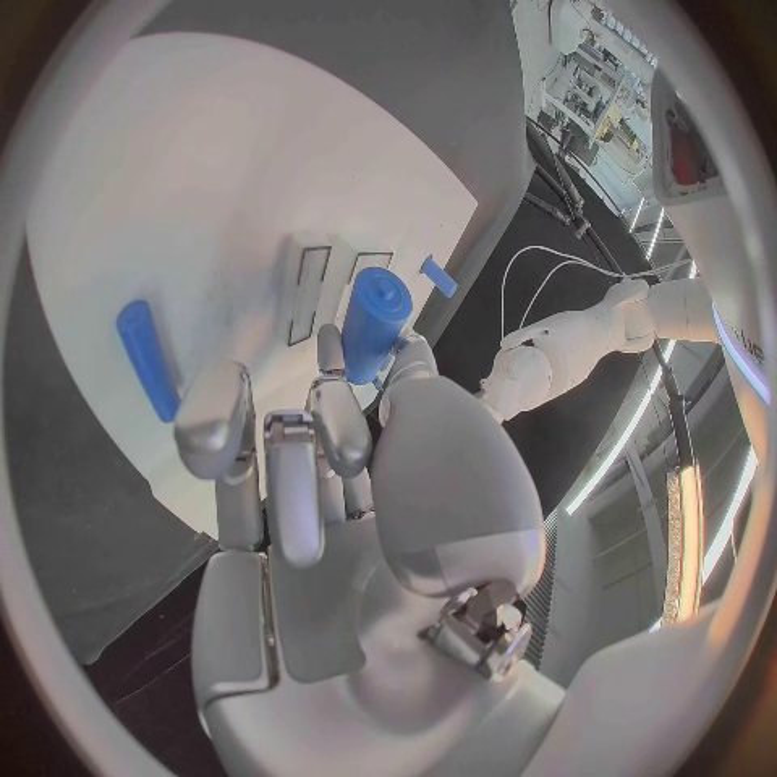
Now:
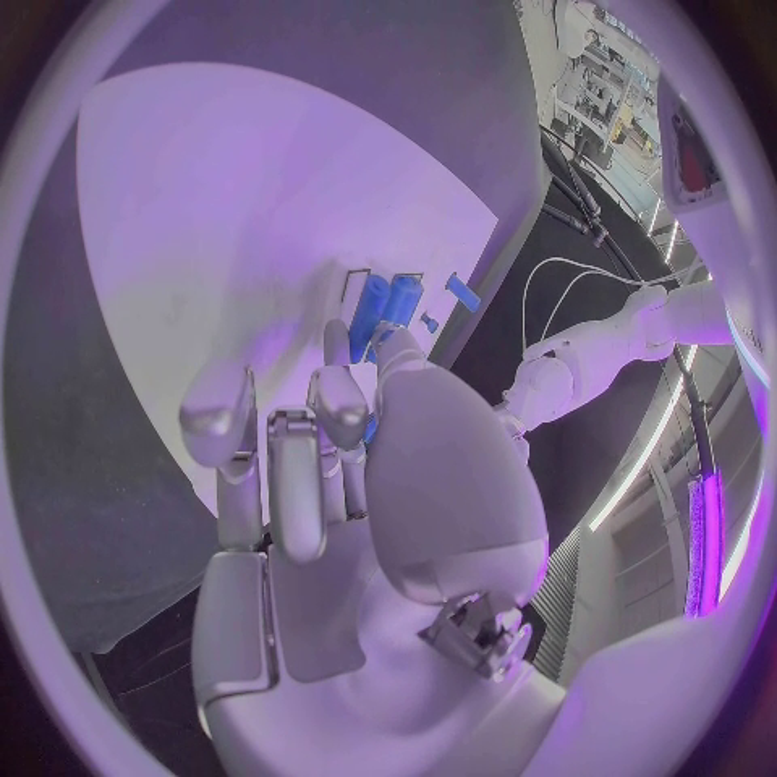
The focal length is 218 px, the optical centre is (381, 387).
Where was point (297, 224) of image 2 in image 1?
[246, 198]
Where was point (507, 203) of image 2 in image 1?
[488, 187]
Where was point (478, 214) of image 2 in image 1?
[458, 197]
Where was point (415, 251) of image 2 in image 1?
[386, 230]
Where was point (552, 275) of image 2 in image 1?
[532, 263]
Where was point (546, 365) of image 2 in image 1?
[524, 354]
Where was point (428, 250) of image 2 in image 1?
[400, 229]
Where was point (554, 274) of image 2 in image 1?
[534, 262]
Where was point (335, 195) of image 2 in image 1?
[291, 164]
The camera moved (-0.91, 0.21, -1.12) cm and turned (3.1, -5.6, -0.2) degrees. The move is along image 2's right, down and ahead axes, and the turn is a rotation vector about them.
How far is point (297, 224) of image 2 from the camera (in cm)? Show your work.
Match in image 1: (246, 198)
Lens distortion: too large to triangulate
Estimated depth ≈ 8.6 cm
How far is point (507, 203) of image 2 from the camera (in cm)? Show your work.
Match in image 1: (488, 187)
Lens distortion: too large to triangulate
Estimated depth ≈ 25.2 cm
